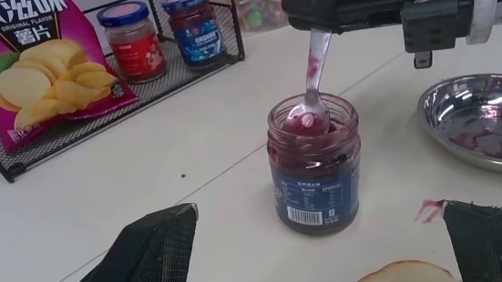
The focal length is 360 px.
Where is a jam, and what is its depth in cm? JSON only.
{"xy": [314, 167], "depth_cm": 21.1}
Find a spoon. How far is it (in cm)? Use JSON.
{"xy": [308, 117], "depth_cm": 22.0}
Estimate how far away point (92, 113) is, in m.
0.396
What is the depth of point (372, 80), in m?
0.415
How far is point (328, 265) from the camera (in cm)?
23.2
